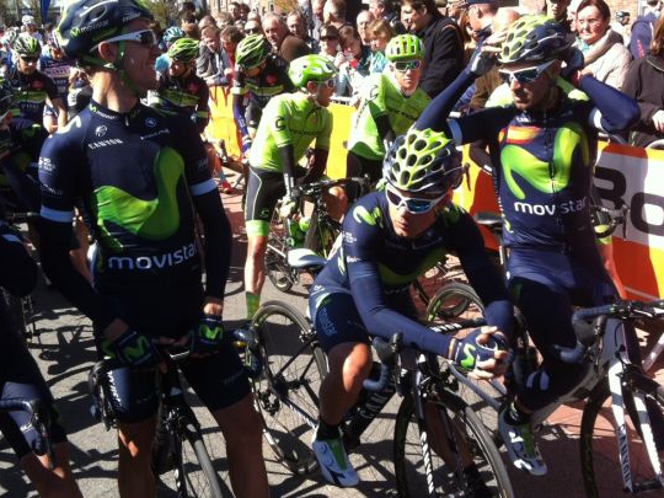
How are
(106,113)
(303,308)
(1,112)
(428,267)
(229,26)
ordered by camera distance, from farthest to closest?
1. (229,26)
2. (303,308)
3. (1,112)
4. (428,267)
5. (106,113)

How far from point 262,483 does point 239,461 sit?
14cm

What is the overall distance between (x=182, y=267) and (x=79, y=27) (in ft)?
3.44

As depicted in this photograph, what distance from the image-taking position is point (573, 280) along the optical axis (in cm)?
414

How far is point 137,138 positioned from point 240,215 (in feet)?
26.4

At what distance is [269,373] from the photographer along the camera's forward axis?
4.77 metres

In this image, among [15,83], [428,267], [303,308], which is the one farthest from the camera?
[15,83]

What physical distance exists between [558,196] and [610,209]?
86.5 inches

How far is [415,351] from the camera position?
3.54 metres

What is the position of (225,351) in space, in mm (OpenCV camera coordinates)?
(-460, 442, 3419)

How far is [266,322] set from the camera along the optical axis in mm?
4954

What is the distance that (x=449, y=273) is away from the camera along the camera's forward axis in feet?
26.2

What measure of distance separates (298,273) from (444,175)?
15.9 feet

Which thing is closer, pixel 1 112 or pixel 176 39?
pixel 1 112

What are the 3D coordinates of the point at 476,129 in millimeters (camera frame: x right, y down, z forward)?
(819, -676, 4455)

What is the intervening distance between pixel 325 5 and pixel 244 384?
10089 mm

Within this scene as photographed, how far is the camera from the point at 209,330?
3246mm

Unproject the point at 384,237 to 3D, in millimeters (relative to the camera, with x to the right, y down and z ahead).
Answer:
(245, -52, 3693)

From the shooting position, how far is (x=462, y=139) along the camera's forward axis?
4402mm

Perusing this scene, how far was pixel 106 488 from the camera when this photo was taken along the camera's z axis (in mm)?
4559

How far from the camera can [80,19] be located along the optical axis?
3124 mm

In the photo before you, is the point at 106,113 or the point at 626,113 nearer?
the point at 106,113
